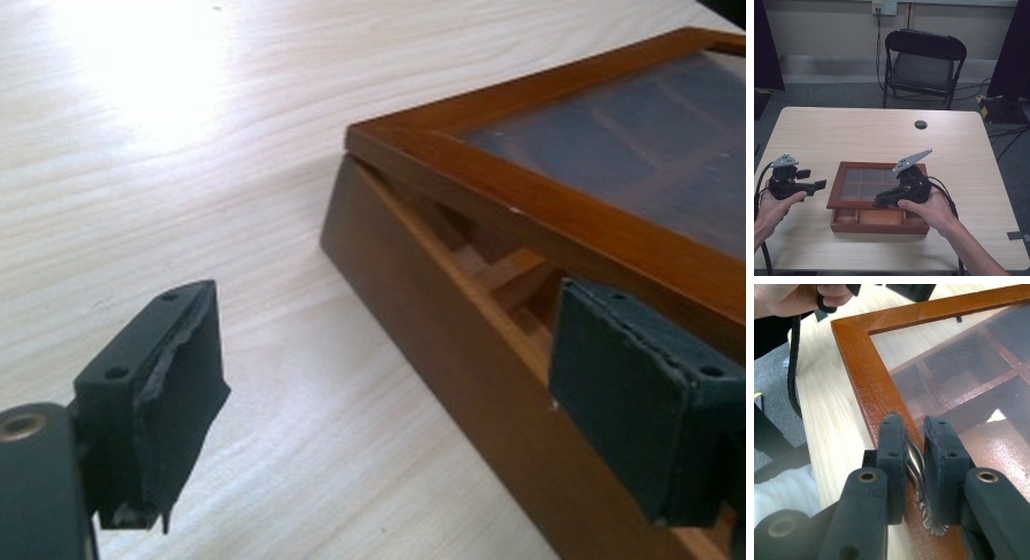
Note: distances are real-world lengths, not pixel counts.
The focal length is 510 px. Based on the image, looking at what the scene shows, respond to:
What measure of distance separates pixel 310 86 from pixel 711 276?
0.742 feet

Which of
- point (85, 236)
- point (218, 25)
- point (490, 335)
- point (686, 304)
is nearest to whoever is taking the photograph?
point (686, 304)

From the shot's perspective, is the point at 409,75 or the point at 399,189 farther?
the point at 409,75

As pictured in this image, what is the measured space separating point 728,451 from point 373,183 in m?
0.142

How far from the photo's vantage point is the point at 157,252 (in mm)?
198

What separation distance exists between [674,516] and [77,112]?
264 mm

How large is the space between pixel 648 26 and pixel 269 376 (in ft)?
1.545

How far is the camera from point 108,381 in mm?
61

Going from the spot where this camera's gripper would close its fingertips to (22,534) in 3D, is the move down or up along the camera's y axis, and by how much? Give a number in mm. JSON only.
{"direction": "down", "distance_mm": 16}

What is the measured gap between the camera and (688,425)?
68 mm

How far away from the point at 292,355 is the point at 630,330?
13.0 centimetres

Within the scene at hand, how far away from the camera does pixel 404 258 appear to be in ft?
0.611

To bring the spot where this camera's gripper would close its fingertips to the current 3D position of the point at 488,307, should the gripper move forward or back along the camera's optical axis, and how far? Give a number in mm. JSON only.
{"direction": "forward", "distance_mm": 55}

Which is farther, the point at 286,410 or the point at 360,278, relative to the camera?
the point at 360,278

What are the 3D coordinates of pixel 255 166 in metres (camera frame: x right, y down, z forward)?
(-0.057, -0.054, 0.239)

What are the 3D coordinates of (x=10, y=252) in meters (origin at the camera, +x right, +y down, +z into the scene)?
(-0.137, -0.010, 0.181)

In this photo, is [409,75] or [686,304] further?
[409,75]

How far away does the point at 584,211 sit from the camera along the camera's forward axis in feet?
0.510

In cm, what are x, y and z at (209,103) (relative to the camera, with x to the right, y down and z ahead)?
(-8.5, -9.1, 25.6)

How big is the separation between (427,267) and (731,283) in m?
0.087

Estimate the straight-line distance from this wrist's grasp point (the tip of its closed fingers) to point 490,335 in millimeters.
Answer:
66

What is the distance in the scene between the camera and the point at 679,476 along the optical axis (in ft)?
0.229

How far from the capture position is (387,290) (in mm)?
198

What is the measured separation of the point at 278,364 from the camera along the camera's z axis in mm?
185

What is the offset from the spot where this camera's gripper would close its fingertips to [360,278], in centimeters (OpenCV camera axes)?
(-0.7, -0.8, 9.4)

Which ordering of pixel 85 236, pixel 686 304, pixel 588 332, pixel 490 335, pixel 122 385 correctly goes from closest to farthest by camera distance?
pixel 122 385 < pixel 588 332 < pixel 686 304 < pixel 490 335 < pixel 85 236

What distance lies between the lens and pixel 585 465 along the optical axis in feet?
0.489
